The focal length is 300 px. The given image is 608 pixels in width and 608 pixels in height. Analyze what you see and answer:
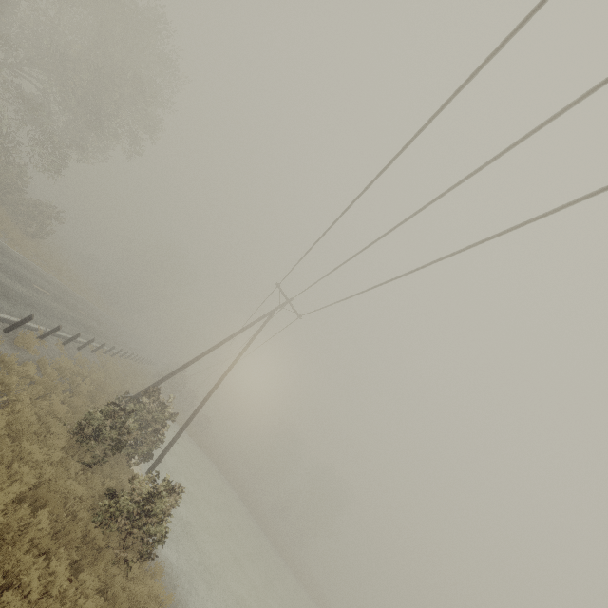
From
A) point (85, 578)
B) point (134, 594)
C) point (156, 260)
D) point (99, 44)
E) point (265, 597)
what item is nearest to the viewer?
point (85, 578)

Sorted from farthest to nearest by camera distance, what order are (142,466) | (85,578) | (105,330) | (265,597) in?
(105,330), (265,597), (142,466), (85,578)

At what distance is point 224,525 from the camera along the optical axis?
24562 millimetres

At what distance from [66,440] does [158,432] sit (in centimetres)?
397

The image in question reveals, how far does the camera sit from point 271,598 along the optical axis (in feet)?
74.7

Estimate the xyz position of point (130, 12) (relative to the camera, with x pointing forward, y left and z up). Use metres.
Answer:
(21.16, 12.07, 20.26)

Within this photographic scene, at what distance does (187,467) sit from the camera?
26.2 m

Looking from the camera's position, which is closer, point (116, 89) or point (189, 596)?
point (189, 596)

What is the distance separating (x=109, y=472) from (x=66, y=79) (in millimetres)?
26449

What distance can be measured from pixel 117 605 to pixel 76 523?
95.0 inches

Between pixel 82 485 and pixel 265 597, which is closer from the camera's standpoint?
pixel 82 485

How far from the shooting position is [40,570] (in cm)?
589

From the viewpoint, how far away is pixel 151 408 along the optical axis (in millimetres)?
14430

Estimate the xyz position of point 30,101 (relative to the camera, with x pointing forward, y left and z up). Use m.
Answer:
(21.77, 19.56, 14.52)

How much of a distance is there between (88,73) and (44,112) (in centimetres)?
401

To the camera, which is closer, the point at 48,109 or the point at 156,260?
the point at 48,109
